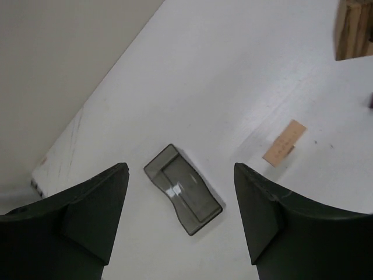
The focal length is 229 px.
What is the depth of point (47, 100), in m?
0.512
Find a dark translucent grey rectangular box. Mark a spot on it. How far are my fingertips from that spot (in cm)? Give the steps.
Where the fingertips would meet: at (179, 168), depth: about 14.9 cm
Dark translucent grey rectangular box: at (184, 189), depth: about 48.8 cm
Forward = object depth - fingertip depth = 48.8 - 14.9 = 33.9 cm
Right of the fingertips: about -0.3 cm
Down from the fingertips: about 8.2 cm
Distance = sqrt(forward^2 + right^2 + down^2) = sqrt(33.9^2 + (-0.3)^2 + 8.2^2) = 34.9 cm
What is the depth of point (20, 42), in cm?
39.6
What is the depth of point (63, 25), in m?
0.429
